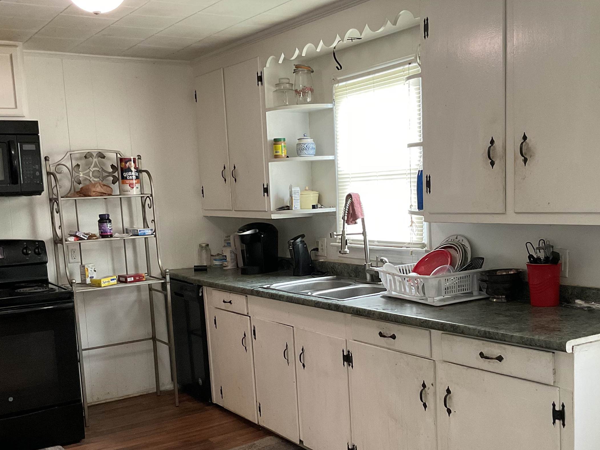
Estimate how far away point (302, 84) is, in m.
4.384
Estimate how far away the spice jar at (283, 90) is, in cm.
432.8
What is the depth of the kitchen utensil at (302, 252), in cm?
460.2
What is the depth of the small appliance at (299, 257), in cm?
460.2
